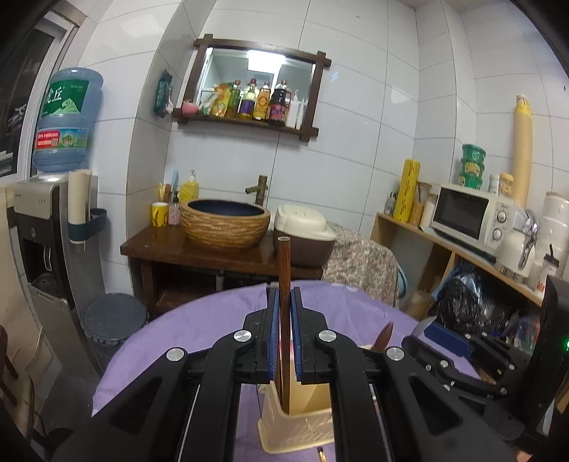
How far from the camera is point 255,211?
1002 mm

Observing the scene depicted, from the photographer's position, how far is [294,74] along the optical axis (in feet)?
3.188

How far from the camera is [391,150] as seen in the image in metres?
1.193

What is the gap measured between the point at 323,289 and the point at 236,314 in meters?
0.271

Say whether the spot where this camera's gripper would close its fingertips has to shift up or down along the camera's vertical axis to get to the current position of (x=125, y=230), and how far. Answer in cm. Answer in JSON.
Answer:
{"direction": "up", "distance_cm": 6.8}

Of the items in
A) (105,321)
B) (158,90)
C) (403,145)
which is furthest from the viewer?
(403,145)

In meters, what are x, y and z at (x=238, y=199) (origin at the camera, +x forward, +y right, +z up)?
(1.147, -0.250, 0.208)

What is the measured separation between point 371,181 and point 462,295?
864mm

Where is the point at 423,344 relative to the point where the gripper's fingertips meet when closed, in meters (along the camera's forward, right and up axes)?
(0.006, 0.114, -0.052)

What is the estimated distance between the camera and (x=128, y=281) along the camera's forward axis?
2.508ft

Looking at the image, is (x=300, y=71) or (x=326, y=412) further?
(x=300, y=71)

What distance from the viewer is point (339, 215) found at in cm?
127.7

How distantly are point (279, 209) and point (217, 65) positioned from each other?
921 millimetres

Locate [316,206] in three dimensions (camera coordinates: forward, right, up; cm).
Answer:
(123.7, 17.9, 18.3)

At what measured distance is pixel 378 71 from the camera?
3.291 feet

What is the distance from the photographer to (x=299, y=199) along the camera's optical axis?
120.8cm

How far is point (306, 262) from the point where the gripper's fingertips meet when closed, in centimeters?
66.5

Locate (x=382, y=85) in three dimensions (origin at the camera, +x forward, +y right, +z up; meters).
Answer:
(1.043, 0.627, 0.980)

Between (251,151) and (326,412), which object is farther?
(251,151)

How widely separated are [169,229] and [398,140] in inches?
56.42

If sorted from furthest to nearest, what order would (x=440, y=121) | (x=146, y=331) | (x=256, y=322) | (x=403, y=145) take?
1. (x=403, y=145)
2. (x=440, y=121)
3. (x=146, y=331)
4. (x=256, y=322)

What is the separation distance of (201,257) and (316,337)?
28.32 inches

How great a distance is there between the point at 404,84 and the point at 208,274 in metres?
1.763

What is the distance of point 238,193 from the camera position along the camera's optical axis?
1.137 metres

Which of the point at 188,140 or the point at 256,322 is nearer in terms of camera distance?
the point at 256,322

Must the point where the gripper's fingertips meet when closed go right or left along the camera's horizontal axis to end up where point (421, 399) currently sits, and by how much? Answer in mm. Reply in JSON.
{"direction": "right", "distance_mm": 44}

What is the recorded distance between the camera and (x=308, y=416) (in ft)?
0.445
